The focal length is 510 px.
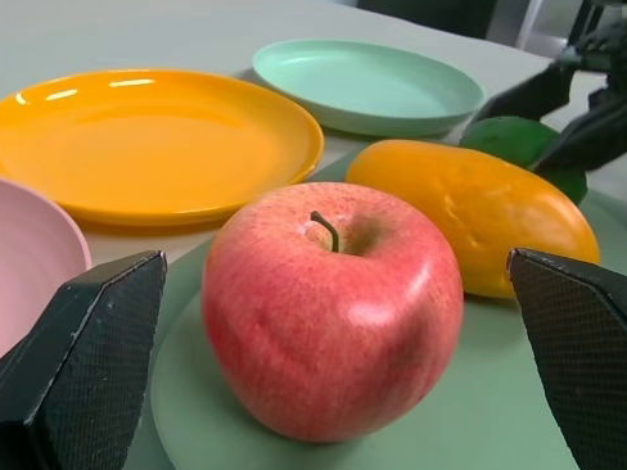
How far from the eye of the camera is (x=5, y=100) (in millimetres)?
289

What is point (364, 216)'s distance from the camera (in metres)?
0.15

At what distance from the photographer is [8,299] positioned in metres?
0.18

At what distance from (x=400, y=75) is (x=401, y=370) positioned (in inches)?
16.10

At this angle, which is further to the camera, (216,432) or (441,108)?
(441,108)

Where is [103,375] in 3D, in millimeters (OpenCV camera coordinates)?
(-30, 20, 71)

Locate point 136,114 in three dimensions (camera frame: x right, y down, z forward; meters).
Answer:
(-0.120, -0.082, 0.337)

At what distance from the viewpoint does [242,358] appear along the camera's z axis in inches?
5.02

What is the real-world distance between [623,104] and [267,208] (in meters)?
0.19

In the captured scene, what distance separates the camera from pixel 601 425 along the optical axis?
7.4cm

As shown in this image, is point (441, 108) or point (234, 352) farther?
point (441, 108)

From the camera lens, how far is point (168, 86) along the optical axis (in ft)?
1.22

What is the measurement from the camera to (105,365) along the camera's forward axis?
0.07 meters

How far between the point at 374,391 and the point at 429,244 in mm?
42

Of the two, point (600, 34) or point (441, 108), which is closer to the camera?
point (600, 34)

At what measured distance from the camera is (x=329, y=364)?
0.12m

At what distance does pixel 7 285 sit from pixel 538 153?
0.24 metres

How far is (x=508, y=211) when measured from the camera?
0.648 ft

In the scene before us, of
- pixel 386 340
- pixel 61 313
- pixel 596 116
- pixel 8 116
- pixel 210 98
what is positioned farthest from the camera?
pixel 210 98

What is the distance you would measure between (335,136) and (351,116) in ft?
0.06

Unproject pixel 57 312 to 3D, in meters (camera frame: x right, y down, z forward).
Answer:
(-0.036, 0.011, 0.069)

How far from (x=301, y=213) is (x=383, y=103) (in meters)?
0.30

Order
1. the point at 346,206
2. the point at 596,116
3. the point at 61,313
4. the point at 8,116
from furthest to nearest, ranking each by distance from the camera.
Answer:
the point at 8,116
the point at 596,116
the point at 346,206
the point at 61,313
